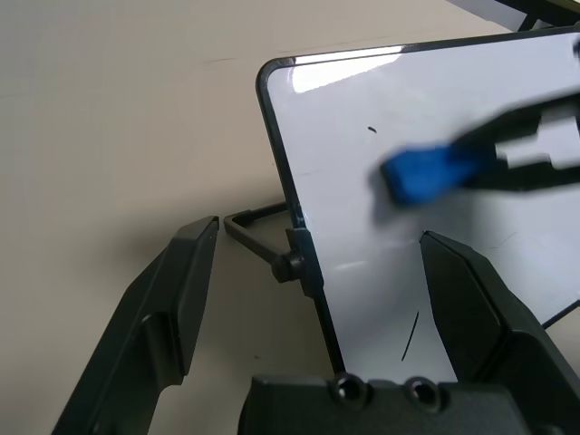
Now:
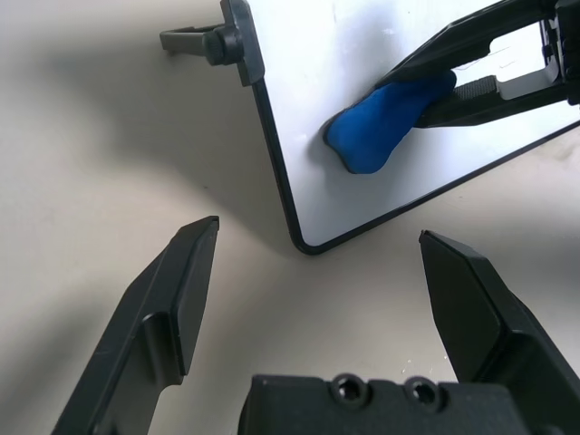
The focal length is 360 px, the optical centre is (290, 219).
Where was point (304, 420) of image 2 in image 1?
on the gripper
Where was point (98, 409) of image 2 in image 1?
on the gripper
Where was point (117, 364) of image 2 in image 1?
on the gripper
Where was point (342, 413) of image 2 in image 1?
on the gripper
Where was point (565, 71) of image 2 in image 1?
out of view
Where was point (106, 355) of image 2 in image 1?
on the gripper
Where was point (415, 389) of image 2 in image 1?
on the gripper
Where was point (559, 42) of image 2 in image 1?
out of view
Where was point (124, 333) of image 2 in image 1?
on the gripper
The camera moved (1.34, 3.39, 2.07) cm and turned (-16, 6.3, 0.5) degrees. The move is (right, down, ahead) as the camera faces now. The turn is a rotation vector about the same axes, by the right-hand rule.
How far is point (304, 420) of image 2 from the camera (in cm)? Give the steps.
Same point in image 1: it moves with the camera, so can't triangulate
Depth by eye ≈ 5.4 cm
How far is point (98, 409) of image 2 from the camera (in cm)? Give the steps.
Same point in image 1: it moves with the camera, so can't triangulate
Depth by eye ≈ 5.8 cm
